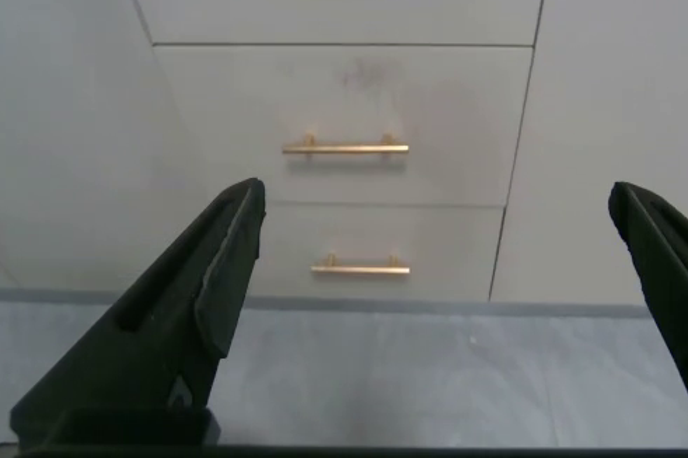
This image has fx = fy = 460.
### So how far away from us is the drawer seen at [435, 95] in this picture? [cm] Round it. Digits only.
48

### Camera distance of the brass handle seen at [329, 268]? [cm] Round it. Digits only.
66

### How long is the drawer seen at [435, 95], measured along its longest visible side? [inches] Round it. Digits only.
15

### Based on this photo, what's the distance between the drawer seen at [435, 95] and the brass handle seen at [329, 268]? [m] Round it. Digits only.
0.30

